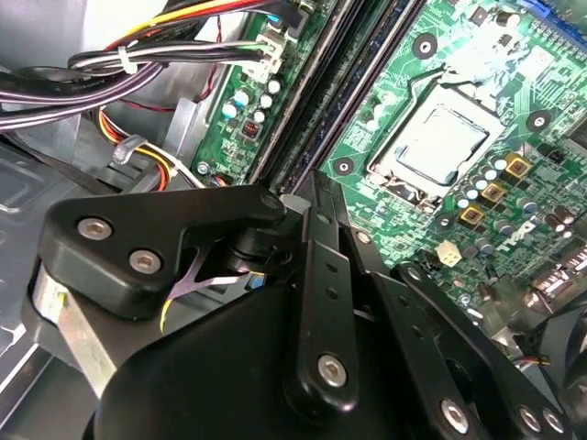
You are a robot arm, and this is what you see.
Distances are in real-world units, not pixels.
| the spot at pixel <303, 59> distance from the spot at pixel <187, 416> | 6.8 inches |
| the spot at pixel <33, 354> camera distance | 6.2 inches |
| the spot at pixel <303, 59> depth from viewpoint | 7.3 inches |
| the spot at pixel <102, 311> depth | 2.8 inches |
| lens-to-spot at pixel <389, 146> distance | 8.0 inches |
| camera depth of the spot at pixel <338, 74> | 7.3 inches |
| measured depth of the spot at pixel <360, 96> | 7.5 inches |
